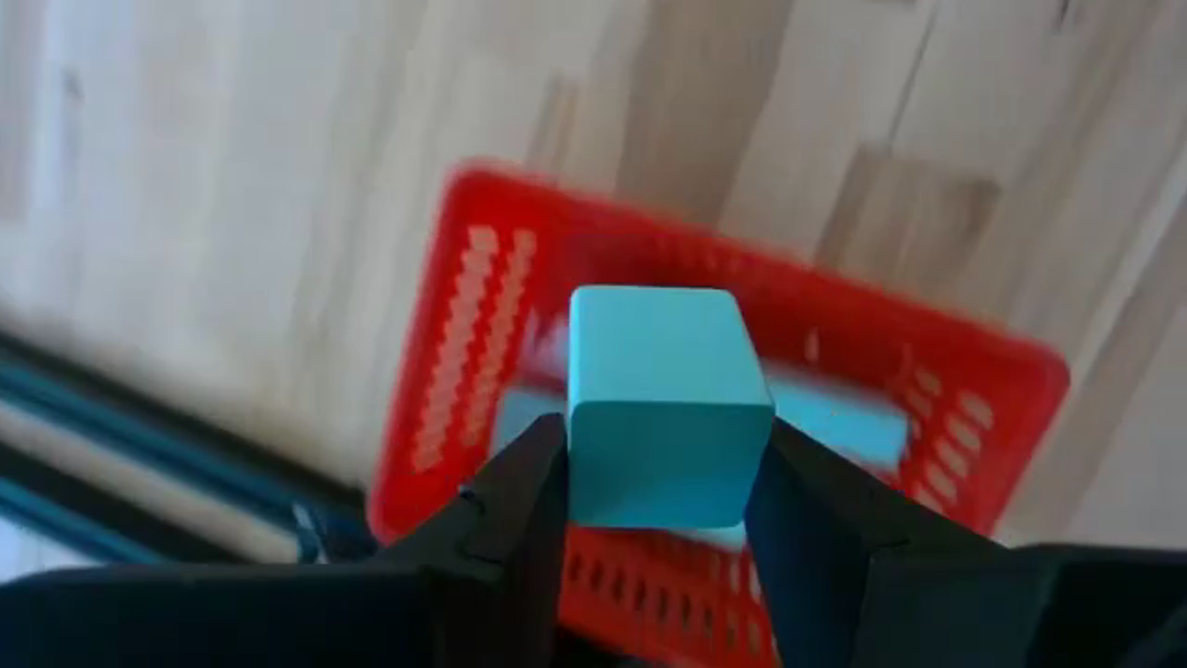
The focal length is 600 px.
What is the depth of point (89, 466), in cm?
26.8
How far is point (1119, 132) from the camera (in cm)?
16.8
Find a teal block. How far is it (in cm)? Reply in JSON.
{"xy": [670, 425], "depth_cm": 8.4}
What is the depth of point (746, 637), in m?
0.177
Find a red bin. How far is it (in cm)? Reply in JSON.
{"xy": [965, 418], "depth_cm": 15.2}
